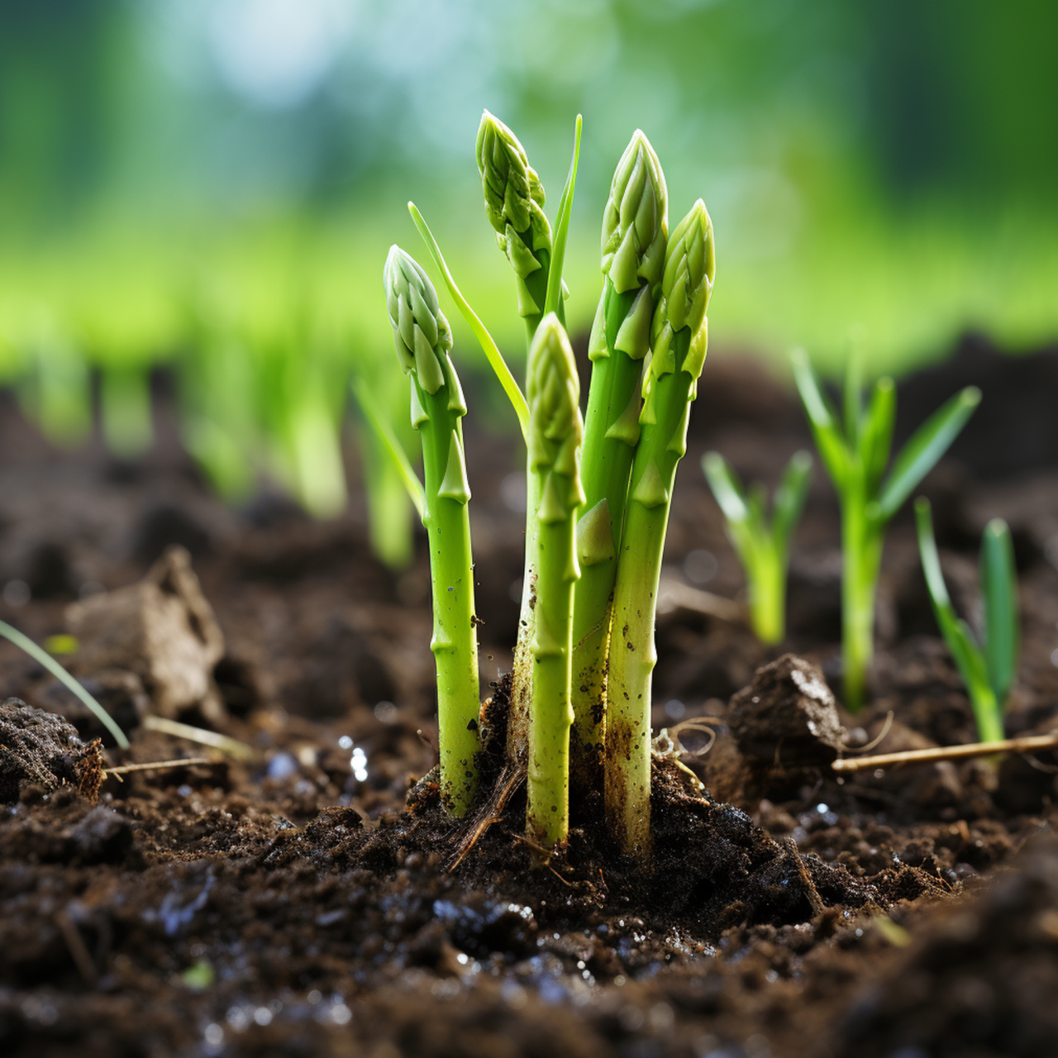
1. The asparagus shoot cluster near x=565, y=483 is how far from the asparagus spear near x=529, y=274?
6.5 centimetres
2. The point at x=841, y=791 is how far from the camera?
42.0 centimetres
3. How far from the camera would you say the asparagus shoot cluster near x=565, y=483 is?
29.6 centimetres
4. Length of the straight line joining the thin green blade of grass near x=475, y=325 and the point at x=662, y=894?
15.8 centimetres
